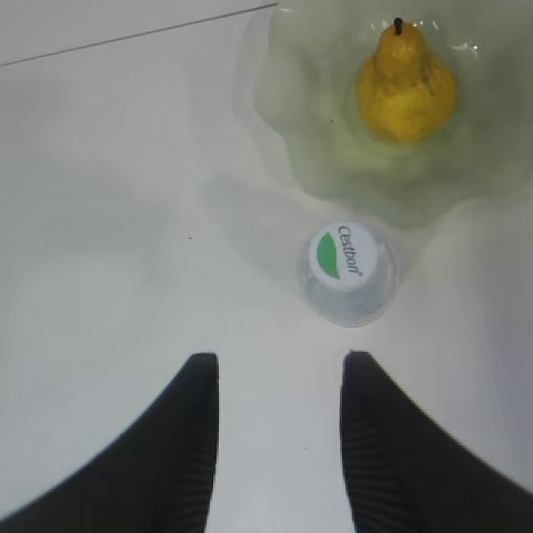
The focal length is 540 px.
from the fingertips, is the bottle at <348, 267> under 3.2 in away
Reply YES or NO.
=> NO
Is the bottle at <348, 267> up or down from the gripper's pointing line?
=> down
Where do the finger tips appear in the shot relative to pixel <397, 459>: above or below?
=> above
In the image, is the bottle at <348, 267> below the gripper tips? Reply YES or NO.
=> NO
